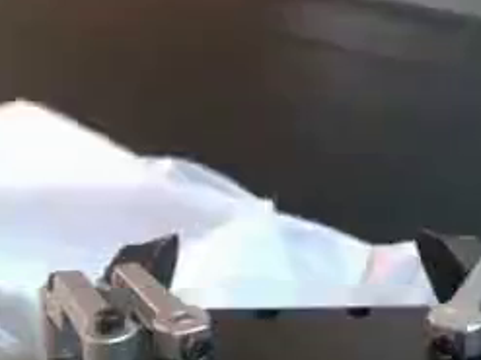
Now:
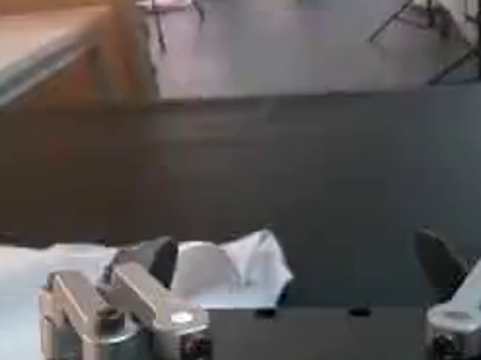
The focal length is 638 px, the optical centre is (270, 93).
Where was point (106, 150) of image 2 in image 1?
[252, 33]
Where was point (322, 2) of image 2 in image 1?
out of view
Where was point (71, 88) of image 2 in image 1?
out of view
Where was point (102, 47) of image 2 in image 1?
out of view
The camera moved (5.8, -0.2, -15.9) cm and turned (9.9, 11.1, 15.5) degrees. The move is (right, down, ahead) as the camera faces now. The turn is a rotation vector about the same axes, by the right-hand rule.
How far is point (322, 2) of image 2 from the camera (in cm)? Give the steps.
In image 1: out of view, so can't triangulate
Depth ≈ 456.2 cm
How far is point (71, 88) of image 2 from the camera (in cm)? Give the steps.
In image 1: out of view, so can't triangulate
Depth ≈ 139.2 cm
